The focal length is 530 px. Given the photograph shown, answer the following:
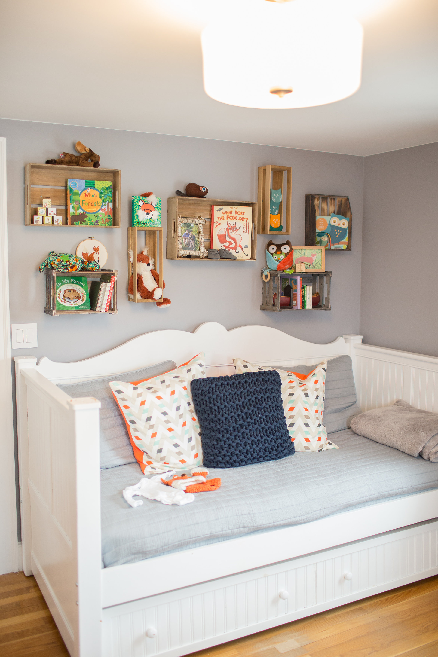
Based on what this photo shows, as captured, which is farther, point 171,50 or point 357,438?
point 357,438

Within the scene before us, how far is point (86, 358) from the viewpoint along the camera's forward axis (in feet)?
8.77

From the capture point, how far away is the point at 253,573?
206 centimetres

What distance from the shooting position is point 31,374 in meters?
2.37

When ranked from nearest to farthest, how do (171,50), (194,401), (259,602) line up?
(171,50) < (259,602) < (194,401)

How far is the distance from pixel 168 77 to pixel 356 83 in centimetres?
96

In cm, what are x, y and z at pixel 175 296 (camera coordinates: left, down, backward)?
(24, -18, -288)

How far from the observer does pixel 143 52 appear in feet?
5.45

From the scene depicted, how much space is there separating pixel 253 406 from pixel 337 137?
148 centimetres

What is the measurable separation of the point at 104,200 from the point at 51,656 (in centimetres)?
195

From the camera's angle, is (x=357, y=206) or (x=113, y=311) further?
(x=357, y=206)

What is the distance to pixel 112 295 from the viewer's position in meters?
2.56

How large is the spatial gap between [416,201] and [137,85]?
5.89 feet

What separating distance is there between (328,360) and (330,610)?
1424 mm

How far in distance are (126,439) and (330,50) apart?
6.10 ft

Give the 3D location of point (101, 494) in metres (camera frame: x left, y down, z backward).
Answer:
(0.47, 0.66, -2.10)

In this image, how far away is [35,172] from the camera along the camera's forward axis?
8.11 feet

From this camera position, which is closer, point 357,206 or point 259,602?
point 259,602

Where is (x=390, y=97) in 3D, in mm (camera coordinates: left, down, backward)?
(-679, -915, -2100)

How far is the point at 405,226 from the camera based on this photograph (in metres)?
3.12

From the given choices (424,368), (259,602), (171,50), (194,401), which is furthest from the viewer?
(424,368)

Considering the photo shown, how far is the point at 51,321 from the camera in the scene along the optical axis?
2.58m

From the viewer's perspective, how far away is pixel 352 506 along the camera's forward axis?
2.26m
